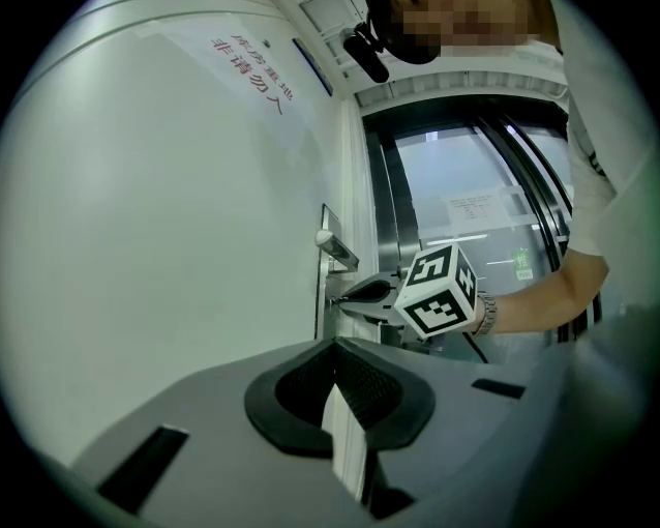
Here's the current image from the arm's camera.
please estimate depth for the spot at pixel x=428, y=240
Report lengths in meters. 0.668 m
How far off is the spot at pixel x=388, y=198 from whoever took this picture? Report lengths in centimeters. 78.3 cm
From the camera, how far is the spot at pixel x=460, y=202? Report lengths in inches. 24.4 in
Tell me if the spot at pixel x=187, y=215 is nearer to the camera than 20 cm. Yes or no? yes
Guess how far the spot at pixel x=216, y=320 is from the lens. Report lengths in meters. 0.118 m
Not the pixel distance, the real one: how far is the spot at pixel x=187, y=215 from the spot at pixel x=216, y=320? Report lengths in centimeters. 9.5 cm
